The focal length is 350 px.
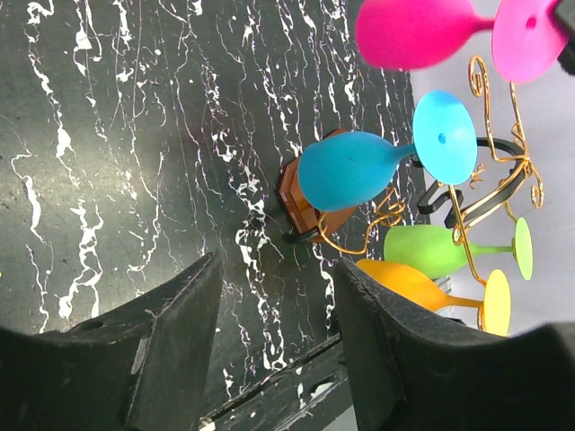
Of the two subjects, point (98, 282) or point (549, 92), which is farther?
point (549, 92)

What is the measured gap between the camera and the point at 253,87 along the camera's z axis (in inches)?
19.76

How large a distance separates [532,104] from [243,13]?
0.573m

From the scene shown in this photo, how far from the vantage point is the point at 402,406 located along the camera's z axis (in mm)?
67

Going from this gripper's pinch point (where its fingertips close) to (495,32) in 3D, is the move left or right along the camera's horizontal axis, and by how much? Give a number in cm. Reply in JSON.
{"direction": "right", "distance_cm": 14.2}

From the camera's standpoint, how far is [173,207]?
1.368 feet

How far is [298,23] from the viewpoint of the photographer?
0.566m

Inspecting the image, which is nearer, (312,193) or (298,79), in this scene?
(312,193)

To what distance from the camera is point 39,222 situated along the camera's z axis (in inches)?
12.93

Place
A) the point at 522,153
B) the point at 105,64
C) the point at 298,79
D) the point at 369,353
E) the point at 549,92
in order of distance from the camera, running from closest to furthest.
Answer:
the point at 369,353 < the point at 105,64 < the point at 522,153 < the point at 298,79 < the point at 549,92

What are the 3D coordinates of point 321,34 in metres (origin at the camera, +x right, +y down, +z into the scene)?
(0.069, -0.316, 0.602)

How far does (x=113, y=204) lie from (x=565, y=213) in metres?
0.777

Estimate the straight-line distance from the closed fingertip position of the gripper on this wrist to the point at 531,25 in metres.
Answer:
0.245

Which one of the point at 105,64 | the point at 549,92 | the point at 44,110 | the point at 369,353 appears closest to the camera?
the point at 369,353

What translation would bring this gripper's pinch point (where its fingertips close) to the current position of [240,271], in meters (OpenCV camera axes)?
(-0.053, 0.053, 0.325)

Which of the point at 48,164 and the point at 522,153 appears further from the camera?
the point at 522,153

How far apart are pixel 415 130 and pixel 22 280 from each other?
36.3cm

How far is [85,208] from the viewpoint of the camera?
0.355 m

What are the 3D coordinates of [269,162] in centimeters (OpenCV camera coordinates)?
(-1.6, -8.2, 51.5)

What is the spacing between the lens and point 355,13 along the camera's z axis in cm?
66.8

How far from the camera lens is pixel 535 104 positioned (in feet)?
2.194

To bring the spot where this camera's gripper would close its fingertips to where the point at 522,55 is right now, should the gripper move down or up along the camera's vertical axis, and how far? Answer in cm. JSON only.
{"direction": "up", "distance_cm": 13.1}

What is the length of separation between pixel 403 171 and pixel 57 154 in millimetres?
639

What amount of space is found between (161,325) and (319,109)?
56.1 cm

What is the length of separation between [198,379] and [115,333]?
0.052 metres

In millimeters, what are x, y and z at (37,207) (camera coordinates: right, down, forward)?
(-230, -10, 328)

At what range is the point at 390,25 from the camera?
0.317 m
